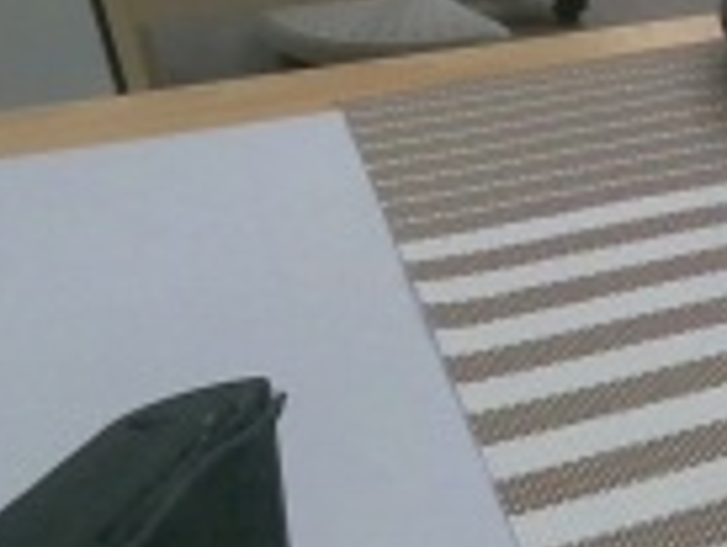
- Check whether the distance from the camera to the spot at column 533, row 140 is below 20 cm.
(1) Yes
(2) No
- (2) No
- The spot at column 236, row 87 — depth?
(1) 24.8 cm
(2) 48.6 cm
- (2) 48.6 cm
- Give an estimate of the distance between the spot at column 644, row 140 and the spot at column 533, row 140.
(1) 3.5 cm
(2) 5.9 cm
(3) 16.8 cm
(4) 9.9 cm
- (1) 3.5 cm
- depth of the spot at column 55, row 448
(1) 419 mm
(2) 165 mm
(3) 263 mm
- (3) 263 mm
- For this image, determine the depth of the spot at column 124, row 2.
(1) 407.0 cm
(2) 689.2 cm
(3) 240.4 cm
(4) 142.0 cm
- (4) 142.0 cm
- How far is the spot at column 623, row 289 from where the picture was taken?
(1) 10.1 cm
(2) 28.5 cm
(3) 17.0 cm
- (2) 28.5 cm
